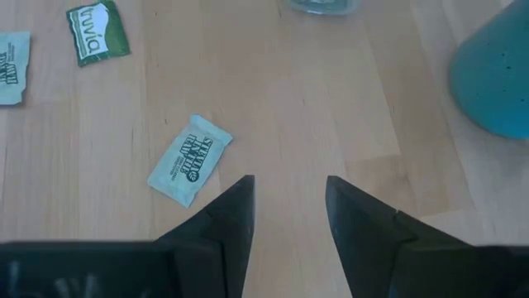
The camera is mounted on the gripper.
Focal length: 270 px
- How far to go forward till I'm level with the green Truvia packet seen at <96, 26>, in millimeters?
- 131 millimeters
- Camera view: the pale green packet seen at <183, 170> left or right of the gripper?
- left
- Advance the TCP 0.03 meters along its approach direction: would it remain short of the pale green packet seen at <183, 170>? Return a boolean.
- true
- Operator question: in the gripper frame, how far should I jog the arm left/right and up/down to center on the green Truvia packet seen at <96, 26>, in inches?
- 6 inches to the left / 3 inches up
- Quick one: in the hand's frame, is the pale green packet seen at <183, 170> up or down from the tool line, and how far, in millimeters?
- 24 millimeters down
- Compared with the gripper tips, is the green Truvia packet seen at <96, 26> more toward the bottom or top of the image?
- top
